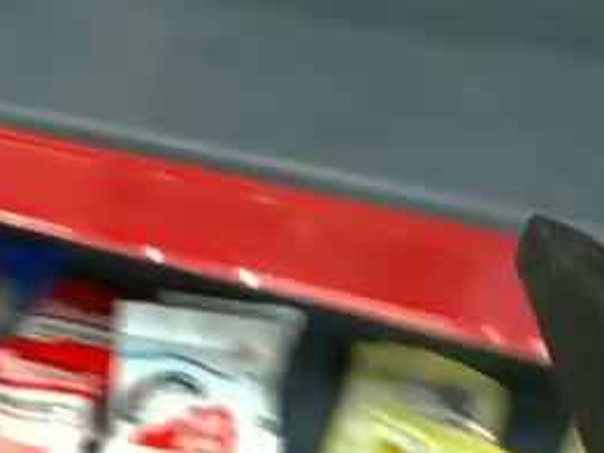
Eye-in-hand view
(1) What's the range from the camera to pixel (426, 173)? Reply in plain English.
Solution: Pixel (426, 173) sits about 30.2 centimeters away.
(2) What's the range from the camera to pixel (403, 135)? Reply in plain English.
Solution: Pixel (403, 135) sits about 32.3 centimeters away.
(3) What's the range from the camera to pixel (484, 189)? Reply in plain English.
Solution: Pixel (484, 189) sits about 29.7 centimeters away.
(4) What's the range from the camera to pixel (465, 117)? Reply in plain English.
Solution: Pixel (465, 117) sits about 33.9 centimeters away.
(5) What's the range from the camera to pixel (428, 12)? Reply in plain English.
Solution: Pixel (428, 12) sits about 42.2 centimeters away.
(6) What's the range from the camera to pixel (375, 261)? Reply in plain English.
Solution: Pixel (375, 261) sits about 29.2 centimeters away.
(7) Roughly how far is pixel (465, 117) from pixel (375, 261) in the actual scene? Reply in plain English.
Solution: Just about 8.4 centimeters.
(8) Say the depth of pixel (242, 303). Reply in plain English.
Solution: About 74.4 centimeters.
